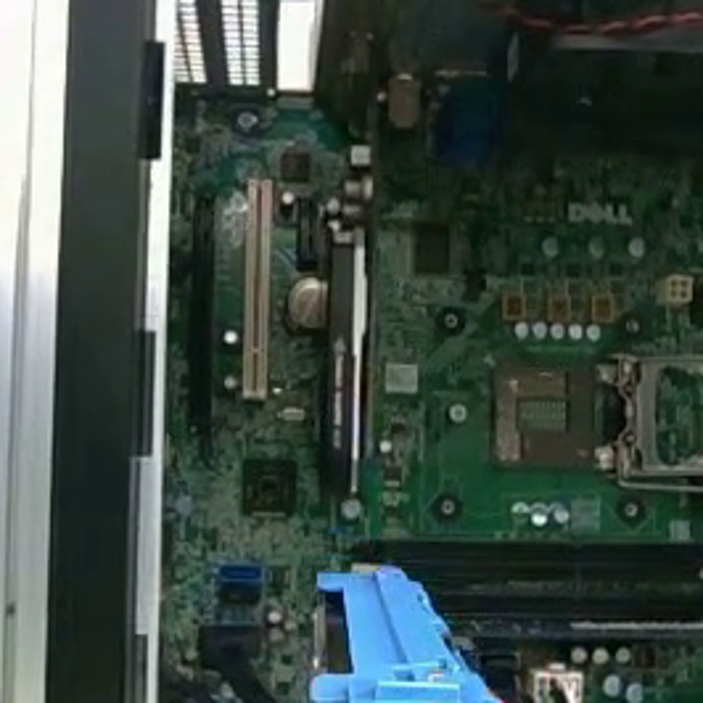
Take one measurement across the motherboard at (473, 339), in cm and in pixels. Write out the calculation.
Actual size ≈ 19.5 cm
Opposite edges: (468, 642), (477, 156)
Apparent size = √((477 - 468)² + (642 - 156)²) = 486 px
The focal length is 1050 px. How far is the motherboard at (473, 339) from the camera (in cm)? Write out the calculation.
Depth = focal length · actual size / apparent size = 1050 · 19.5 / 486 = 42.1 cm
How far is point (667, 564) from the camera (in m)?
0.418
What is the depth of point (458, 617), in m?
0.411
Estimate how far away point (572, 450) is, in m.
0.420
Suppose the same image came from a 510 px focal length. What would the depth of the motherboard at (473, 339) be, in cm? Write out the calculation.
Depth = focal length · actual size / apparent size = 510 · 19.5 / 486 = 20.5 cm
